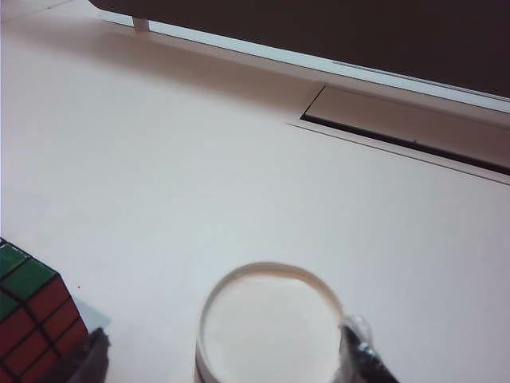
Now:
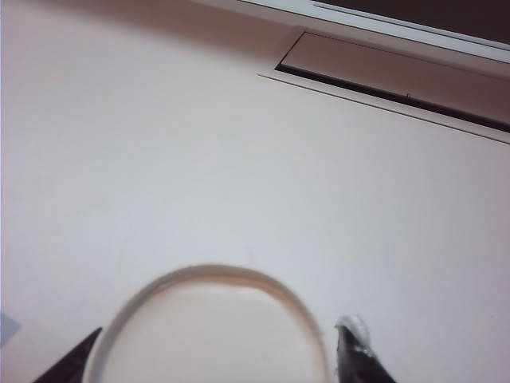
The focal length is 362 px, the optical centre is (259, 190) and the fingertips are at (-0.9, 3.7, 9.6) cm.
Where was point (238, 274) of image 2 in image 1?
[286, 269]
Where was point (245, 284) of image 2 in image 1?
[290, 276]
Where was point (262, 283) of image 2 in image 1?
[303, 276]
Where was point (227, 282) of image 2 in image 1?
[278, 274]
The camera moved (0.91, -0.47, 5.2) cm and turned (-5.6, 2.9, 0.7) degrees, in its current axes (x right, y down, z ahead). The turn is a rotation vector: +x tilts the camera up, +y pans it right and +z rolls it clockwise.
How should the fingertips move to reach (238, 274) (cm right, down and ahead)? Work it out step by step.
Match in image 1: (286, 269)
Lens distortion: small
With the camera's turn undone = (286, 269) rotated by (5.6, -2.9, -0.7) degrees = (268, 232)
Shift in y = 232 - 274 = -42 px
Pixels from centre = 232 - 190 = 42 px
Depth = (focal length * move down - pixels from centre * move ahead) / shift = (362 * (-0.47) - 42 * 5.2) / (-42) = (-170.14 - 218.4) / (-42) = -388.54 / (-42) = 9.3 cm
Right of the camera = (x - centre x) * depth / focal length = (238 - 259) * 9.3 / 362 = -0.5 cm
Down from the camera = (y - centre y) * depth / focal length = (274 - 190) * 9.3 / 362 = 2.2 cm
From the fingertips = (right, down, depth) - fingertips = (-0.5, 2.2, 9.3) - (-0.9, 3.7, 9.6) = (0.4, -1.5, -0.3) cm
Would closing now pinch that exact spot? maybe
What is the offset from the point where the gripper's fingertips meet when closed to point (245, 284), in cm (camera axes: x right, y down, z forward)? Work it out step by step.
Match in image 1: (290, 276)
Lens distortion: small
With the camera's turn undone = (290, 276) rotated by (5.6, -2.9, -0.7) degrees = (272, 239)
Shift in y = 239 - 284 = -45 px
Pixels from centre = 239 - 190 = 49 px
Depth = (focal length * move down - pixels from centre * move ahead) / shift = (362 * (-0.47) - 49 * 5.2) / (-45) = (-170.14 - 254.8) / (-45) = -424.94 / (-45) = 9.4 cm
Right of the camera = (x - centre x) * depth / focal length = (245 - 259) * 9.4 / 362 = -0.4 cm
Down from the camera = (y - centre y) * depth / focal length = (284 - 190) * 9.4 / 362 = 2.4 cm
From the fingertips = (right, down, depth) - fingertips = (-0.4, 2.4, 9.4) - (-0.9, 3.7, 9.6) = (0.5, -1.3, -0.2) cm
Would closing now pinch that exact spot? maybe
